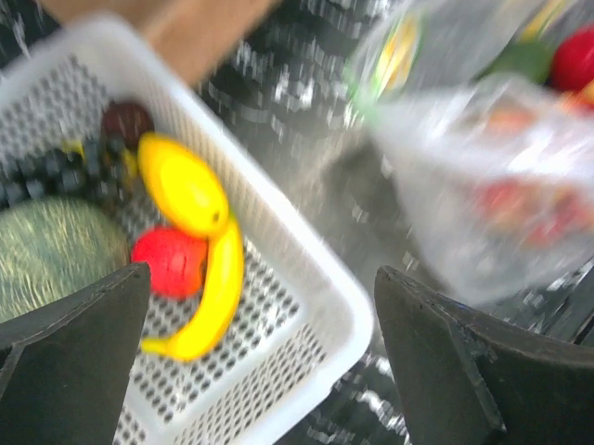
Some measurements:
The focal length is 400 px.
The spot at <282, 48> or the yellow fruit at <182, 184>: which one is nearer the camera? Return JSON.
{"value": "yellow fruit at <182, 184>"}
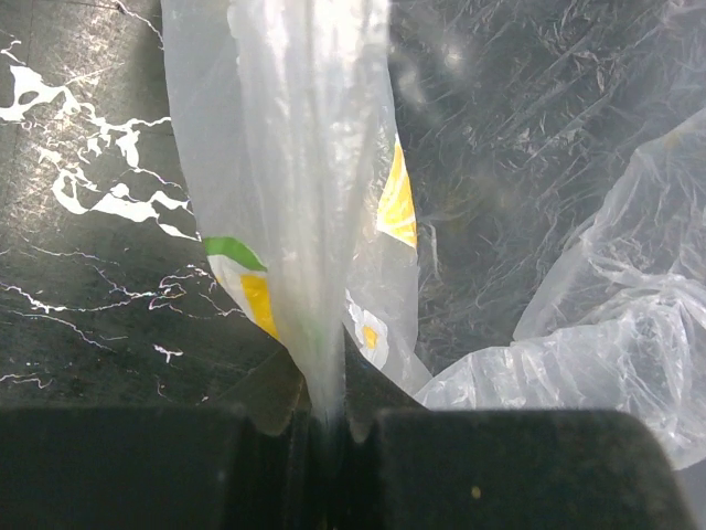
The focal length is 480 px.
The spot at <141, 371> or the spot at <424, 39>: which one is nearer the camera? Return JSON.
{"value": "spot at <141, 371>"}
